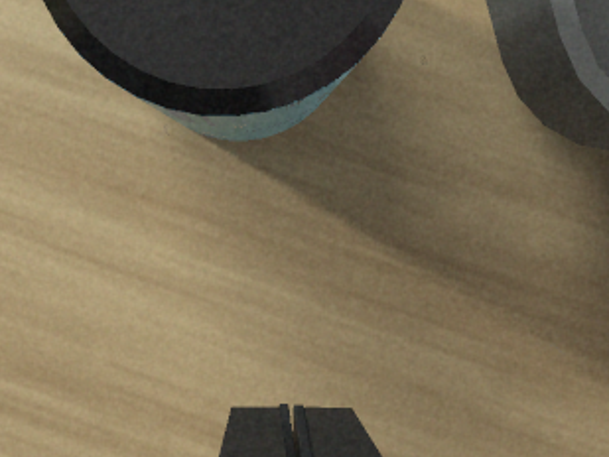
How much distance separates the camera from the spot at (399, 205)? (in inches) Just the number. 10.2
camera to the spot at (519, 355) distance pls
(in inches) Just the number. 10.4
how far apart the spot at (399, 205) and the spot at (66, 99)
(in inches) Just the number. 4.3
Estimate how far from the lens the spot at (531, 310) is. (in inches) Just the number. 10.4
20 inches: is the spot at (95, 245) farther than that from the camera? No
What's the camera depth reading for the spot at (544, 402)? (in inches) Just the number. 10.5
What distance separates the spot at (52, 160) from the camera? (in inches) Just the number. 9.9
